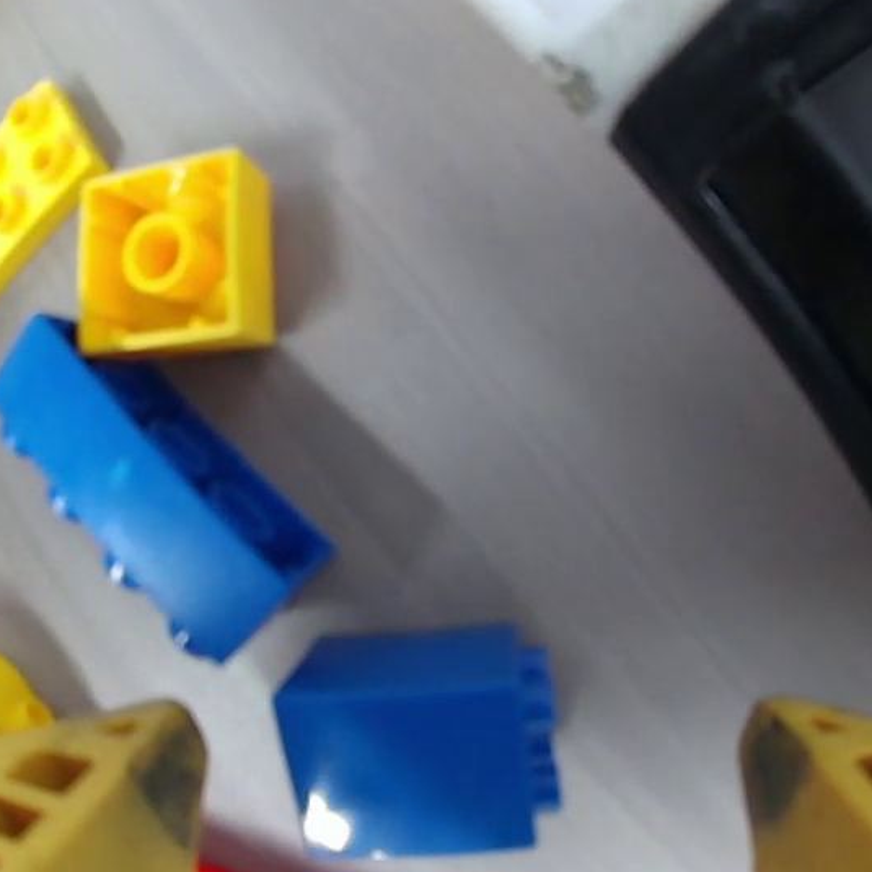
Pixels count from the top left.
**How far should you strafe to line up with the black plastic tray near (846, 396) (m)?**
Right: 0.052 m.

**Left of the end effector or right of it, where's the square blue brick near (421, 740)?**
Left.

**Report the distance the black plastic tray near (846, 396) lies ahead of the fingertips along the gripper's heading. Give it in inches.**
0.9 in.

